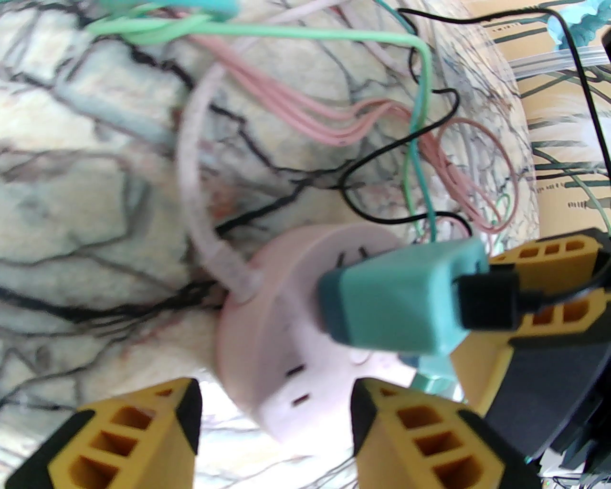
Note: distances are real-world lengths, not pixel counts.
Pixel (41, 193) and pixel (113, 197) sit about 1.1 in from each other.
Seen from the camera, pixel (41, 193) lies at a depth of 3.2 in.
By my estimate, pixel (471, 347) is 3.2 in from the camera.
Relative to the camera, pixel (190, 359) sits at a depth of 4.3 in.
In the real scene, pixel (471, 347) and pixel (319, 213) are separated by 3.5 in, point to point.
